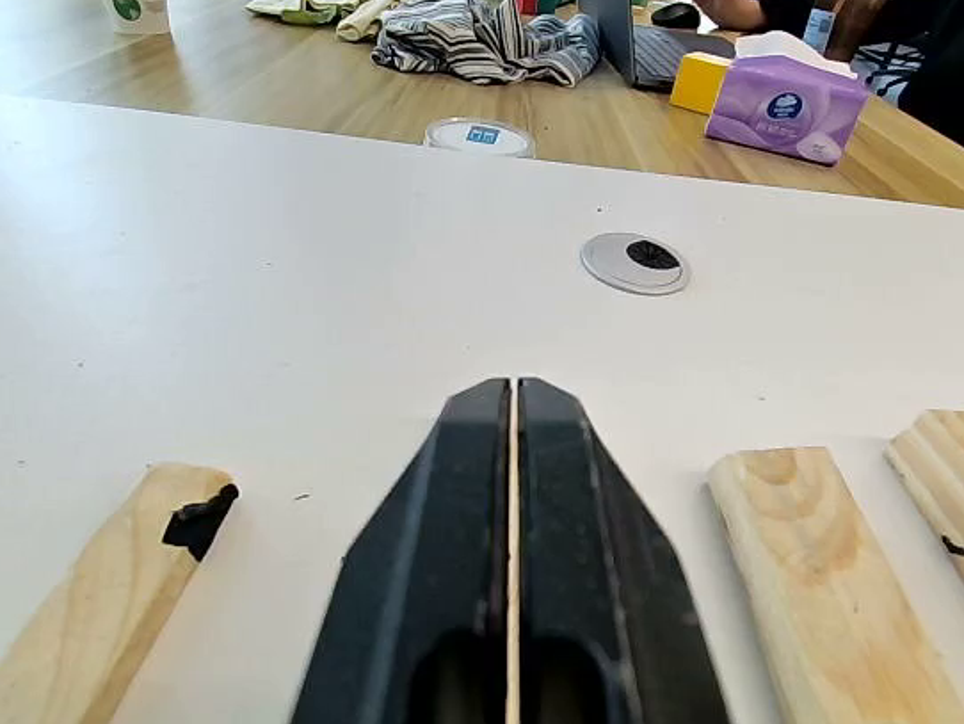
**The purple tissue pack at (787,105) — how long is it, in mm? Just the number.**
116

